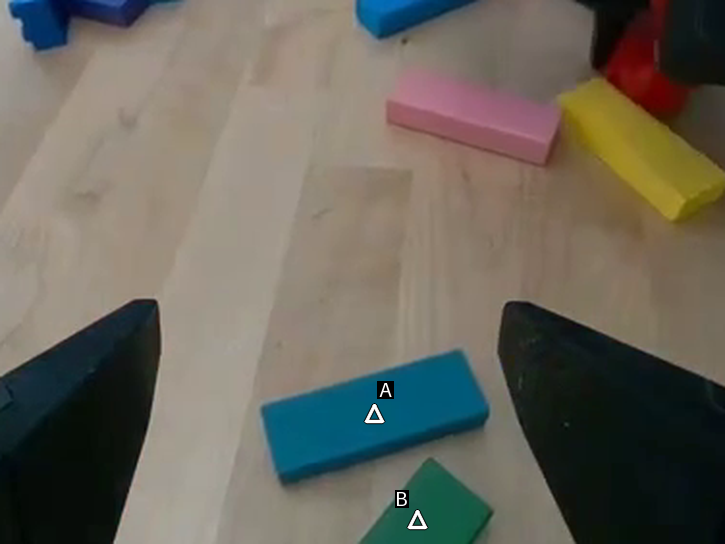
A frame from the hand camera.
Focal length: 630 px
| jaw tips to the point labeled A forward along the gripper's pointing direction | 0.075 m |
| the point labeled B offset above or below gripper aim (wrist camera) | down by 0.088 m |
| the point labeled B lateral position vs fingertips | right by 0.032 m |
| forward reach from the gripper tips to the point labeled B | 0.047 m |
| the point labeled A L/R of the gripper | right |
